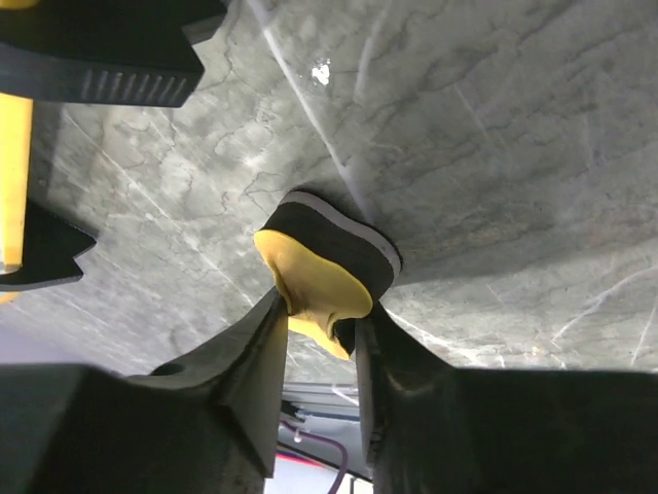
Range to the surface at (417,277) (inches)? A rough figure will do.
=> Maybe 5 inches.
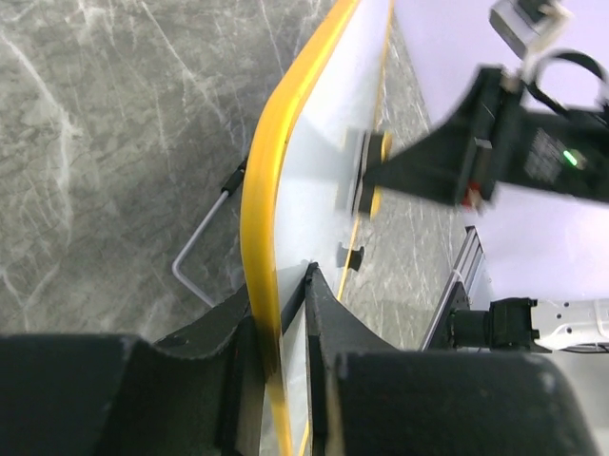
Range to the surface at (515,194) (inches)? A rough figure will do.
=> Maybe 30 inches.
